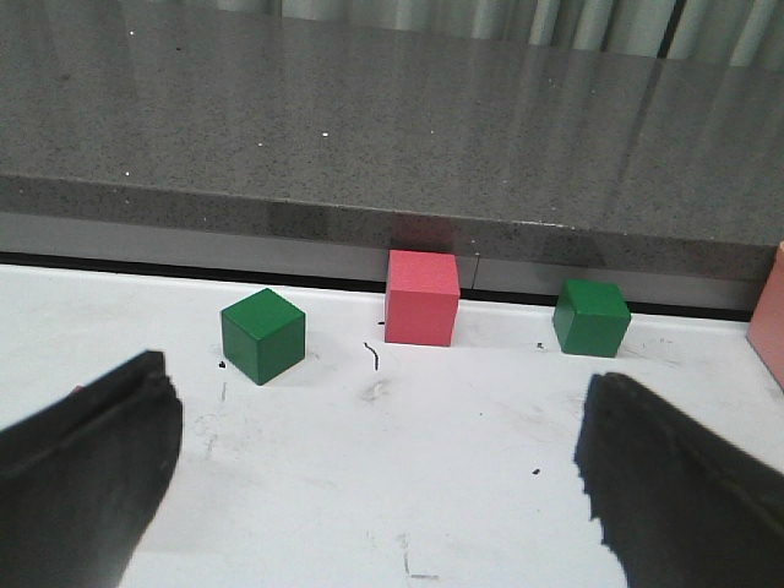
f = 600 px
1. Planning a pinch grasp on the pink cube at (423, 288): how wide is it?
60 mm.
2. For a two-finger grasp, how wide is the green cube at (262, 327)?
74 mm.
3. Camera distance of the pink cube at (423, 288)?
501 mm.
